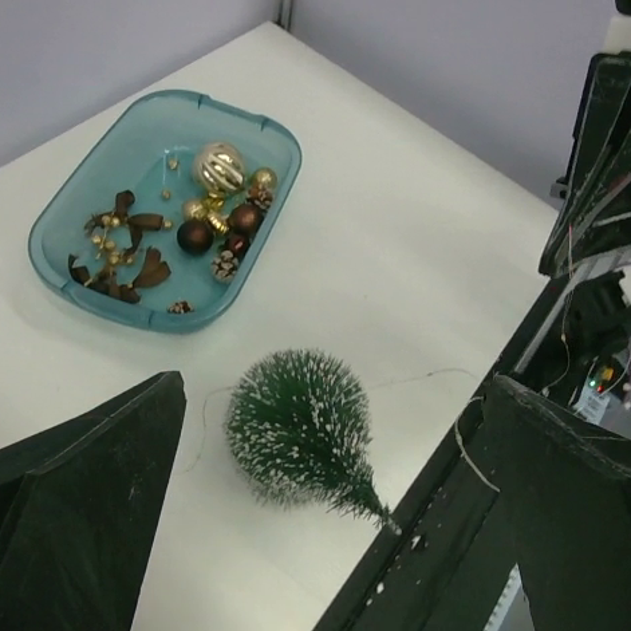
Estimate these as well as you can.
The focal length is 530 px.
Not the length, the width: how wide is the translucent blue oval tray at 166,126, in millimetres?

The physical width of the translucent blue oval tray at 166,126 comes out to 257 mm.

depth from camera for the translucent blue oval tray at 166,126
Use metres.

The camera is separated from the translucent blue oval tray at 166,126 by 0.763 m.

